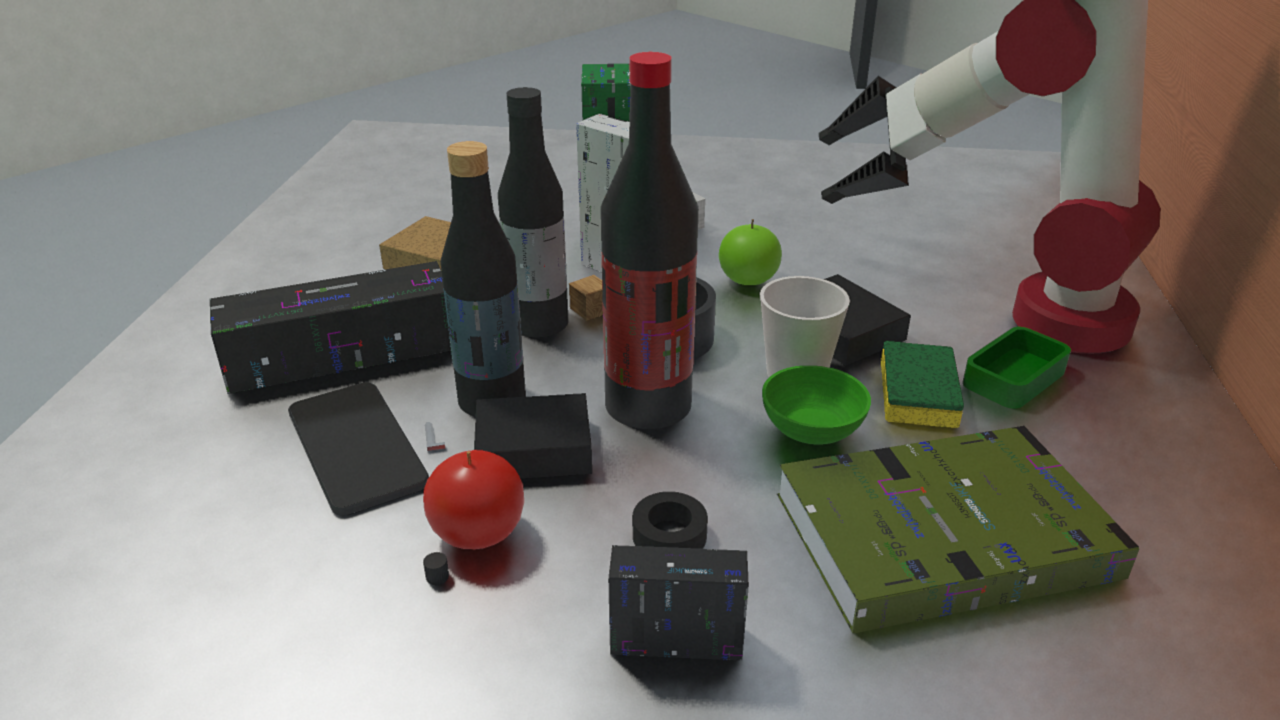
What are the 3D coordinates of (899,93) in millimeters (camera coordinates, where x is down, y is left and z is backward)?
(-269, -262, -989)

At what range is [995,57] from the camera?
883 millimetres

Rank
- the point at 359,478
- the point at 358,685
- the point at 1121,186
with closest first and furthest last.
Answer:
the point at 358,685
the point at 359,478
the point at 1121,186

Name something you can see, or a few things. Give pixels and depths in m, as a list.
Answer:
- cap [436, 568]: 0.670 m

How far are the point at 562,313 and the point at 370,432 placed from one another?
0.756 feet

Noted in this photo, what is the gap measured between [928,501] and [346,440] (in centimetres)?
45.9

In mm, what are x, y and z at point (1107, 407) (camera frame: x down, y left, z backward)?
(41, -408, -854)

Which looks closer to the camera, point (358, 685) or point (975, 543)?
point (358, 685)

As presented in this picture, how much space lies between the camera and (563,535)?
2.362 feet

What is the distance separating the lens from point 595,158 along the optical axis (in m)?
0.993

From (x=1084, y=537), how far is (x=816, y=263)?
0.478 meters

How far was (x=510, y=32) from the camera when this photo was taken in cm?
423.7

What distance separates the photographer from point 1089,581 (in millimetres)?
675

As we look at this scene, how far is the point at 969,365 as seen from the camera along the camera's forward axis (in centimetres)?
86.8

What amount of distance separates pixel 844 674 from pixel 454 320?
40.4 cm

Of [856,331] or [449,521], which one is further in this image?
[856,331]

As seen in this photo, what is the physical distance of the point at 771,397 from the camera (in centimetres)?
83.2

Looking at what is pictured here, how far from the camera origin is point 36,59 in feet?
9.912
